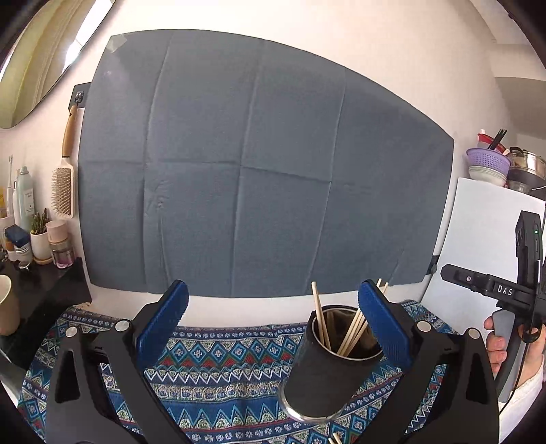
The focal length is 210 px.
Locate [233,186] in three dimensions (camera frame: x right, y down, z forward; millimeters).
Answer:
(-77, -73, 415)

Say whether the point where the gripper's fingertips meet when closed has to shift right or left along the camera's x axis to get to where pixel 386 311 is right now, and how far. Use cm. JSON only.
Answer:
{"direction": "right", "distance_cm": 5.2}

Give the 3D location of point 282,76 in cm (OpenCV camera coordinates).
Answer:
(2.2, -31.5, 37.4)

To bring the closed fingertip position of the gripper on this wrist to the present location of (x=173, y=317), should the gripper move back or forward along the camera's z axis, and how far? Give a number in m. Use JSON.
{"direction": "back", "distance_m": 0.043}

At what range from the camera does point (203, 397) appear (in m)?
0.223

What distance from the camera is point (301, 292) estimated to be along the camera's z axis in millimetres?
543

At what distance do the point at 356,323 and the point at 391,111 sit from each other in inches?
21.61

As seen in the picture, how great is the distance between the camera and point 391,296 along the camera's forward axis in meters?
0.677

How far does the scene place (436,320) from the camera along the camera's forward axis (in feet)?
1.499

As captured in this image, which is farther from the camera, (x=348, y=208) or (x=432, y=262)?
(x=432, y=262)

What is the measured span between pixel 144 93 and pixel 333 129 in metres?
0.425

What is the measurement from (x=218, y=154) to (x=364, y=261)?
488 mm

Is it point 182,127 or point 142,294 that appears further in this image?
point 142,294

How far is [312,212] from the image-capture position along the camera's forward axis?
47.8cm

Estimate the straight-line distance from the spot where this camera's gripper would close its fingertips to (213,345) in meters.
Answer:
0.301

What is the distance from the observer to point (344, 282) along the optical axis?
0.577 meters

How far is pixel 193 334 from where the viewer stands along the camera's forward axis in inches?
13.50

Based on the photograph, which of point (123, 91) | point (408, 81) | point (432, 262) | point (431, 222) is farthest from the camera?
point (432, 262)

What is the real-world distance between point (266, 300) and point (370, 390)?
0.342 m

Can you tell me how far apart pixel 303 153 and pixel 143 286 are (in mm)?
483

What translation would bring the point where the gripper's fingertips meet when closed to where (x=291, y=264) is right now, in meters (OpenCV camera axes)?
(0.047, 0.067, 0.374)

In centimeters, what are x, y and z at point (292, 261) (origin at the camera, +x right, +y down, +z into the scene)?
(5.0, 9.3, 50.3)

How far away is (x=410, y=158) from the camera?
523mm

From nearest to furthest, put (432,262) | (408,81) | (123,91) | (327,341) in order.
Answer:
(327,341), (123,91), (408,81), (432,262)

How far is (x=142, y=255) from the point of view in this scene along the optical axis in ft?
1.319

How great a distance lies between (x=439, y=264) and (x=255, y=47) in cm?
103.2

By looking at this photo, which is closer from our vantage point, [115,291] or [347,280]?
[115,291]
